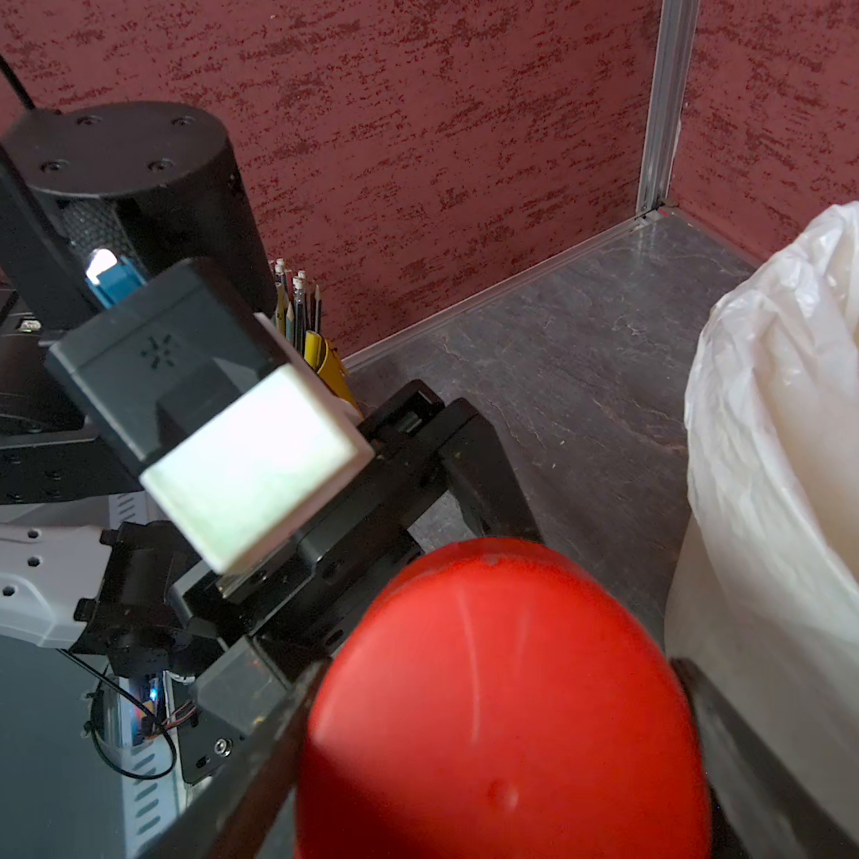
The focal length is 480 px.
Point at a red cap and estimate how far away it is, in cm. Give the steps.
Location: (504, 735)
Endpoints: (317, 699), (684, 699)
Span in pixels = 684 - 317 = 367 px
Real span ≈ 5.8 cm
Distance from the camera = focal length · real span / span in pixels = 480 · 5.8 / 367 = 7.6 cm
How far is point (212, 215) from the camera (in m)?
0.14
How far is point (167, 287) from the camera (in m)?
0.09
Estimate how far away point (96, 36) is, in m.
0.38
